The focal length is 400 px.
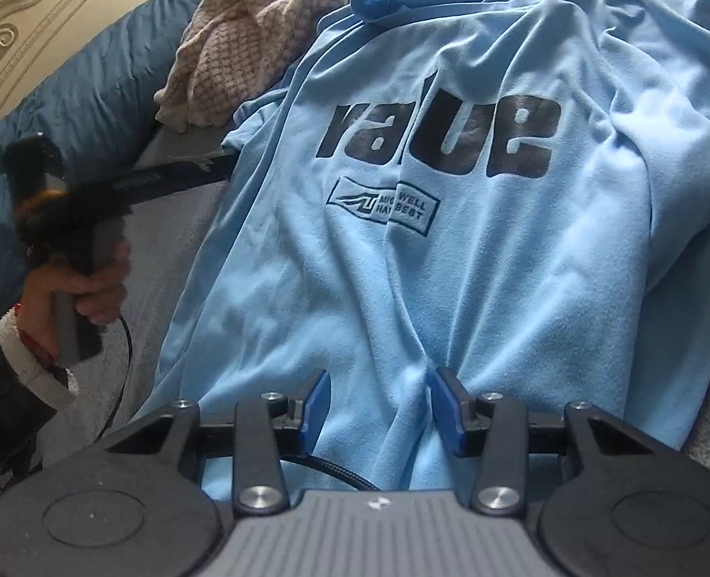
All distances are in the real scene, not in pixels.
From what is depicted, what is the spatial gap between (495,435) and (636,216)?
0.080m

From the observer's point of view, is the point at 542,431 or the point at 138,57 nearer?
the point at 542,431

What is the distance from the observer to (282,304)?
216 millimetres

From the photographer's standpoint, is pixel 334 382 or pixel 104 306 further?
pixel 104 306

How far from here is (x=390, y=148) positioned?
21.1 cm

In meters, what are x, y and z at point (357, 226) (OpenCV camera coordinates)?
(0.001, -0.031, 0.201)

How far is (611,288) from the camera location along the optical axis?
0.104 meters

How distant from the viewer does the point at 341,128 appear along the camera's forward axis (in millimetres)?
246

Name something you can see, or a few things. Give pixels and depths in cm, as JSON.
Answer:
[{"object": "beige knit sweater", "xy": [247, 40], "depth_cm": 39.5}, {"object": "dark blue duvet", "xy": [74, 89], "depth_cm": 62.8}, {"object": "light blue T-shirt", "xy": [480, 284], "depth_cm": 14.7}]

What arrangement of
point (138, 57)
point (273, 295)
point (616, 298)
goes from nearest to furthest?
point (616, 298) → point (273, 295) → point (138, 57)

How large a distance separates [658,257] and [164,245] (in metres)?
0.429

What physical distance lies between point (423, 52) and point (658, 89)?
0.512 feet

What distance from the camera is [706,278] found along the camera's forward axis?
8.9 centimetres

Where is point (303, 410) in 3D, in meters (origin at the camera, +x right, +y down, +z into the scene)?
(-0.013, 0.030, 0.096)

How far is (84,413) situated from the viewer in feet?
1.327

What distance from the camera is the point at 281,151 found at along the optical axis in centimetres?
27.4

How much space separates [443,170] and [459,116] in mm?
34

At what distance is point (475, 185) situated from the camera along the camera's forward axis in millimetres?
168
